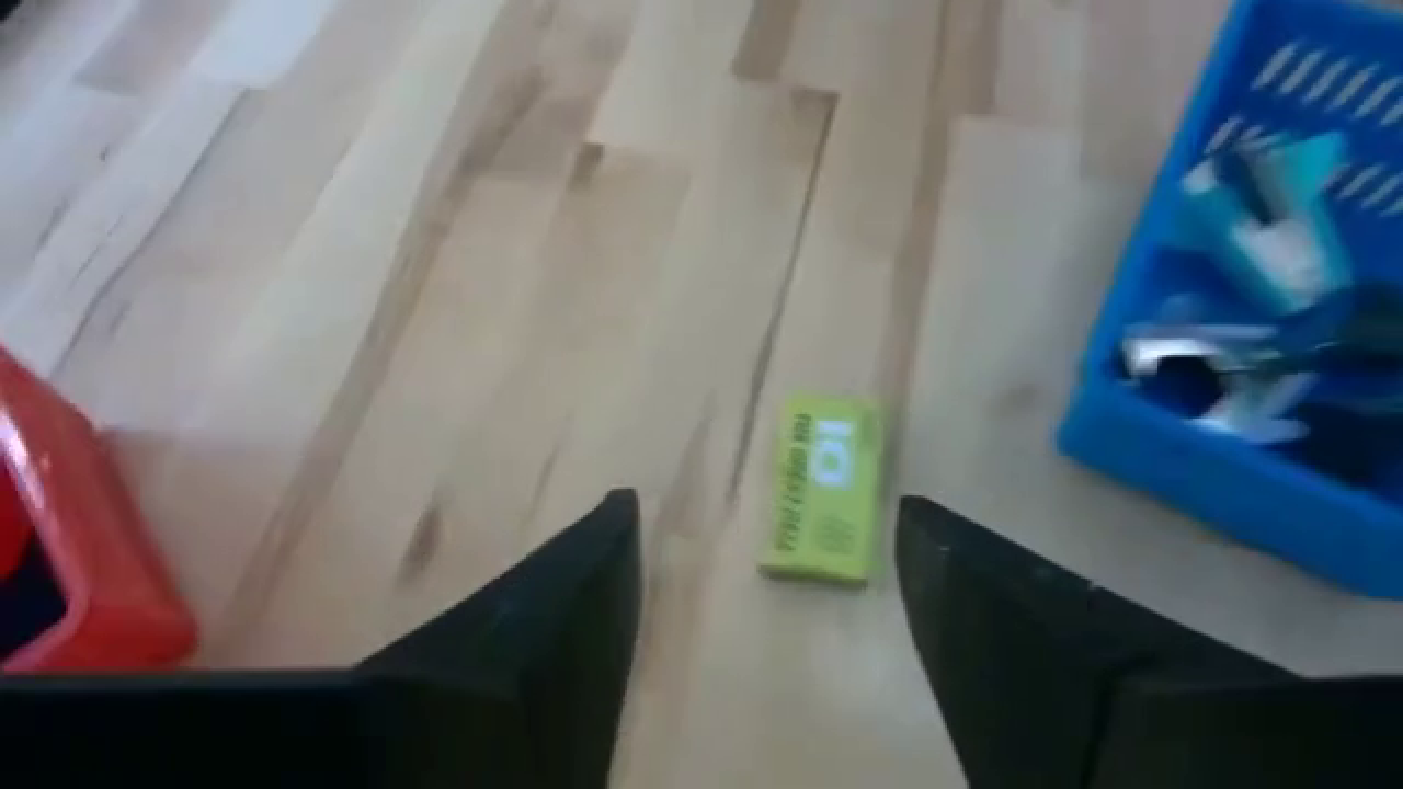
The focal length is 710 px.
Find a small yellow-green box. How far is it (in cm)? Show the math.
Location: (820, 546)
Edges: (815, 578), (840, 400)
Span in the image = √((840 − 815)² + (578 − 400)²) = 180 px
Actual span ≈ 5.5 cm
Depth = focal length × actual span / span in the image = 710 × 5.5 / 180 = 21.7 cm
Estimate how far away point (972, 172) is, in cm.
28.6
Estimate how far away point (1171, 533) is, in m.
0.216
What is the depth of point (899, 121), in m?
0.299
